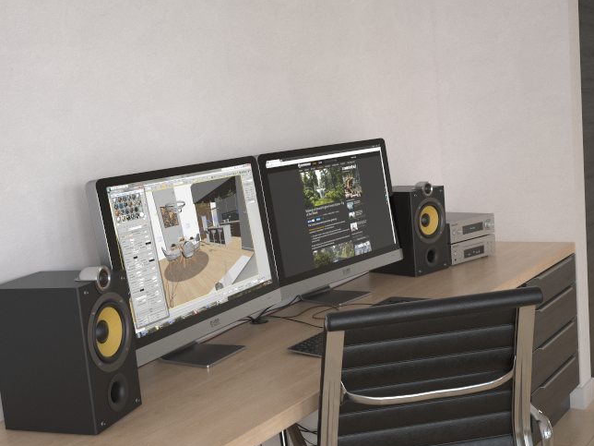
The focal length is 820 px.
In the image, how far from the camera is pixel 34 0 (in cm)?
197

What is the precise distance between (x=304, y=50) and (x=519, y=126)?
120cm

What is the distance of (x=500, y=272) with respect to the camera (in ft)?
10.1

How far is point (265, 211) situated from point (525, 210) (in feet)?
5.23

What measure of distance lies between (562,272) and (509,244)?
306 mm

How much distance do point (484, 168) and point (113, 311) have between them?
7.71 feet

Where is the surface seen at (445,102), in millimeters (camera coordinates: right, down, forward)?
(680, -551, 3815)

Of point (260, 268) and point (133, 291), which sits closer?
point (133, 291)

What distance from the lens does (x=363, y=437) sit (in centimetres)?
180

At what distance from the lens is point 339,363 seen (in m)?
1.70

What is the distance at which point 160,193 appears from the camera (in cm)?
211

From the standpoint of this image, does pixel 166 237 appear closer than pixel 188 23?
Yes

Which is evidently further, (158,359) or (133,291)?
(158,359)

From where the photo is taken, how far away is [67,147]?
6.71ft

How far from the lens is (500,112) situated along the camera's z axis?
3.68m

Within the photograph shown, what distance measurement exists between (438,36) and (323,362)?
8.04 ft

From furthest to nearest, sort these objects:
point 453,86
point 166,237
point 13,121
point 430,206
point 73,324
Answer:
point 453,86
point 430,206
point 166,237
point 13,121
point 73,324

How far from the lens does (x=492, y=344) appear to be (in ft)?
5.83

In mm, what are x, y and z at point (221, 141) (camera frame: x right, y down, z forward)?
(-234, -252, 2545)

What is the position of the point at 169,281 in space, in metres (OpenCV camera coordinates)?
(-0.33, 0.15, 2.10)

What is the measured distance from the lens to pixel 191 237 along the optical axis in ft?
7.22

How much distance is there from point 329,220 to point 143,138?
2.56 ft

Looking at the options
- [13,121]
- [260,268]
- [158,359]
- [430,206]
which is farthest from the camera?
[430,206]
